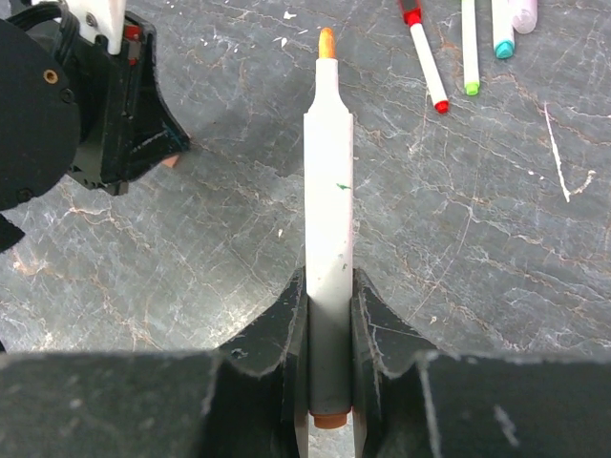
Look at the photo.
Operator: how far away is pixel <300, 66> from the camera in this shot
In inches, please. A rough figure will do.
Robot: about 13in
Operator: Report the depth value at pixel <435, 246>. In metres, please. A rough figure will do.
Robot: about 0.26m
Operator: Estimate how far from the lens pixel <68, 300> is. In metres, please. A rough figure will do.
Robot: about 0.34m
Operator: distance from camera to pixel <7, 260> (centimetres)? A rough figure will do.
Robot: about 37cm
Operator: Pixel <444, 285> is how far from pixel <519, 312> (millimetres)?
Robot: about 46mm
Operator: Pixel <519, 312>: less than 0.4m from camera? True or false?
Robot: true
